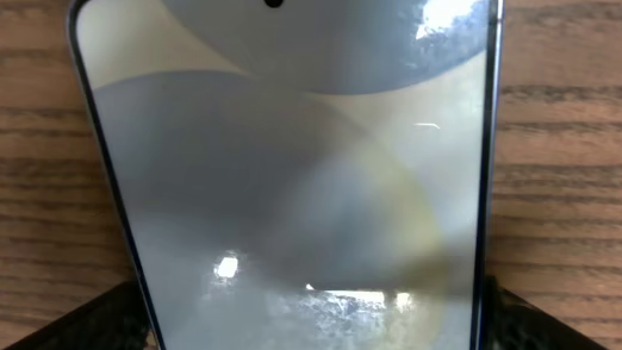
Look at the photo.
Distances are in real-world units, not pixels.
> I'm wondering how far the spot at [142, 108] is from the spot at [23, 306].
They're about 7.0 cm apart.
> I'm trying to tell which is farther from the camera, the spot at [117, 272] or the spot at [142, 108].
Farther: the spot at [117, 272]
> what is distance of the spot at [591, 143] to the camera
Approximately 8.1 cm.
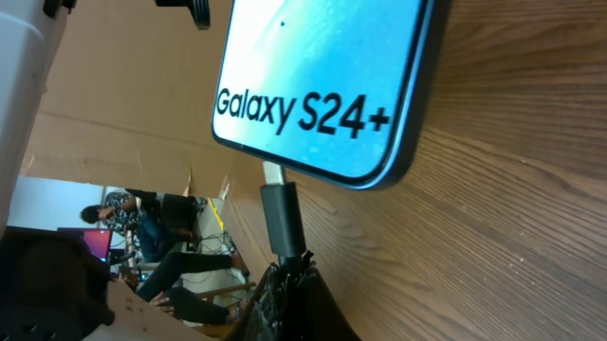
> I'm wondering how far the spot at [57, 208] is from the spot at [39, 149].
They're about 338.6 cm apart.
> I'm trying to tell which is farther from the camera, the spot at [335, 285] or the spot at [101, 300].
Farther: the spot at [335, 285]
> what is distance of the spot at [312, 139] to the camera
Approximately 7.1 cm.
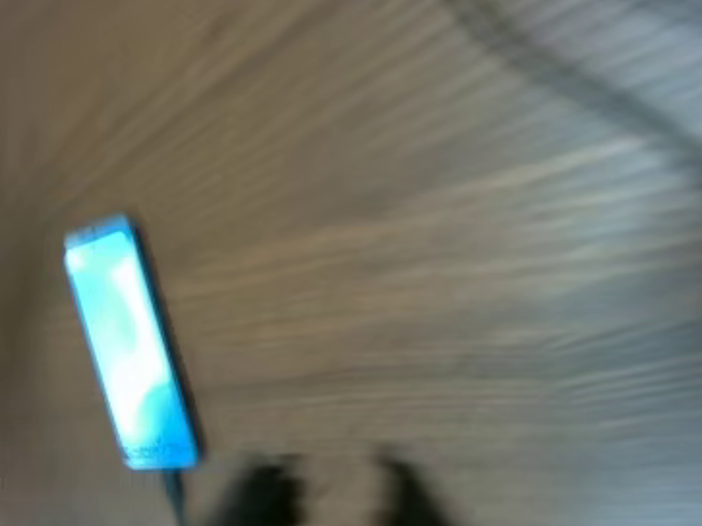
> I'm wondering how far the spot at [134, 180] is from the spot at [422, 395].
They're about 21.8 cm apart.
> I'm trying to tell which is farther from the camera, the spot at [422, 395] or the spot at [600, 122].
Farther: the spot at [422, 395]
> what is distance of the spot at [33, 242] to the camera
Approximately 45.1 cm.
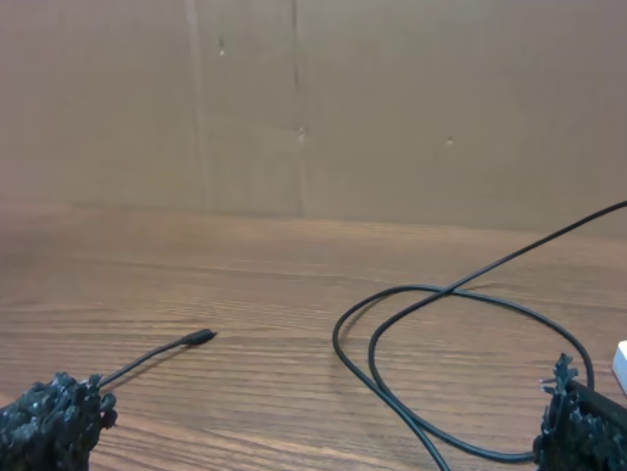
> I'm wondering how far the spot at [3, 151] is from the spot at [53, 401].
They're about 81.1 cm apart.
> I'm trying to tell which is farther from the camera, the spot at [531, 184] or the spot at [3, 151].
Farther: the spot at [3, 151]
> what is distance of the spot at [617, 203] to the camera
Approximately 56.2 cm.
